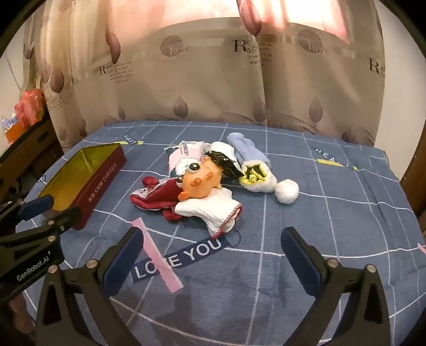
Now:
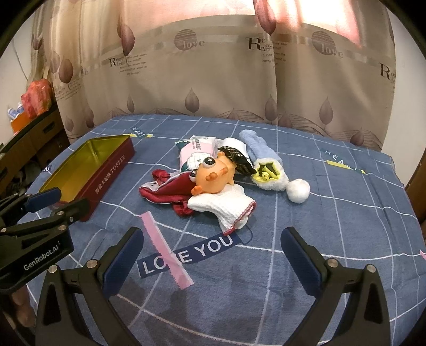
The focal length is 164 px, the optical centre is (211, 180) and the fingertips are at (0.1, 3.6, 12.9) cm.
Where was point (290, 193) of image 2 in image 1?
[279, 194]
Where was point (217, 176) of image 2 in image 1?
[202, 182]
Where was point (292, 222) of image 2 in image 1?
[281, 223]
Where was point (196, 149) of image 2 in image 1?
[184, 155]
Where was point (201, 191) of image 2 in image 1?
[188, 196]
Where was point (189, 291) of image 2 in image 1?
[179, 294]
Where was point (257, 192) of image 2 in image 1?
[245, 194]
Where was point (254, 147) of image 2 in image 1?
[242, 150]
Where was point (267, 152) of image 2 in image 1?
[255, 154]
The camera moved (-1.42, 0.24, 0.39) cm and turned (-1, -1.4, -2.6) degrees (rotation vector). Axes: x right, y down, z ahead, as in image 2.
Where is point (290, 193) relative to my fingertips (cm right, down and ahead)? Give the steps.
Match in image 1: (279, 194)
Lens distortion: small
With the camera's turn undone = (279, 194) rotated by (1, 1.4, 2.6) degrees = (283, 194)
Shift in x = 283 − 290 = -7 px, too small to triangulate
Depth by eye ≈ 24.5 cm
Right of the camera ≈ 12.8 cm
Down from the camera ≈ 2.1 cm
From the fingertips = (right, down, depth) − fingertips = (12.8, 2.1, 24.5) − (0.1, 3.6, 12.9) = (12.7, -1.5, 11.6) cm
Between the fingers? no
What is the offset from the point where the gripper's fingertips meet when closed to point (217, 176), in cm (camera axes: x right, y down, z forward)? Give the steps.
Match in image 1: (202, 182)
Lens distortion: small
With the camera's turn undone = (202, 182) rotated by (1, 1.4, 2.6) degrees = (206, 179)
Shift in x = 206 − 217 = -11 px
Pixels from centre = 206 − 211 = -5 px
Depth = (focal length × move right − pixels from centre × move ahead) ÷ shift = (164 × (-1.42) − (-5) × 0.39) ÷ (-11) = (-232.88 − (-1.95)) ÷ (-11) = -230.93 ÷ (-11) = 21.0 cm
Right of the camera = (x − centre x) × depth ÷ focal length = (217 − 211) × 21.0 ÷ 164 = 0.8 cm
Down from the camera = (y − centre y) × depth ÷ focal length = (176 − 180) × 21.0 ÷ 164 = -0.5 cm
From the fingertips = (right, down, depth) − fingertips = (0.8, -0.5, 21.0) − (0.1, 3.6, 12.9) = (0.7, -4.1, 8.1) cm
Between the fingers? no
